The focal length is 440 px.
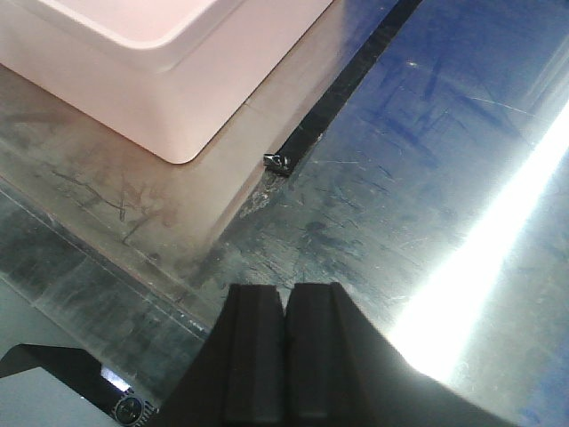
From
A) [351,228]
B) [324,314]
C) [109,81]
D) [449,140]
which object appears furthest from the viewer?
[449,140]

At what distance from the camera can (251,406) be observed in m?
0.071

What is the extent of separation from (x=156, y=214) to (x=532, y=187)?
0.742 feet

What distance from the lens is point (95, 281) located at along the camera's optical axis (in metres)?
0.225

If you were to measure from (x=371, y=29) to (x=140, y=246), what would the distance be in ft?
0.776

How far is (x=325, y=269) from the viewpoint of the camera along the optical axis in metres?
0.237

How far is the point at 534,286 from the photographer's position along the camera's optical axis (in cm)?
23.6

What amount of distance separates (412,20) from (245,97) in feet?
0.525

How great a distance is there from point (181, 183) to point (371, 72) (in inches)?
6.22

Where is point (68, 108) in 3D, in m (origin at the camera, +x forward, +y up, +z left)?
(0.278, 0.057, 0.136)

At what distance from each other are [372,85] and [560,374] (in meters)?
0.204

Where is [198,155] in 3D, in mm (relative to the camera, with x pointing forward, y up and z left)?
(269, 27, 53)

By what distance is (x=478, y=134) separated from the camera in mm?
293

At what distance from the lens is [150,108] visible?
0.722ft

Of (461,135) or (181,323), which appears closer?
(181,323)

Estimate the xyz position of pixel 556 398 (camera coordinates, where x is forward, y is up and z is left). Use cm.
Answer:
(20.8, -9.4, -12.8)

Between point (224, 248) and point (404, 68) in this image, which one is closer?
point (224, 248)

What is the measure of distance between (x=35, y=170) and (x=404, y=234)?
8.43 inches

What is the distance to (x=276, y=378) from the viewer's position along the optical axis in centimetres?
8.1

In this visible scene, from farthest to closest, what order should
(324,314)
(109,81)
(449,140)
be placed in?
(449,140), (109,81), (324,314)

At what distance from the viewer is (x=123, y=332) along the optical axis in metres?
0.215

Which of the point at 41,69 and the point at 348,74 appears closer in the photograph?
the point at 41,69

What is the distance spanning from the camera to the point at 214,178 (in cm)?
26.2
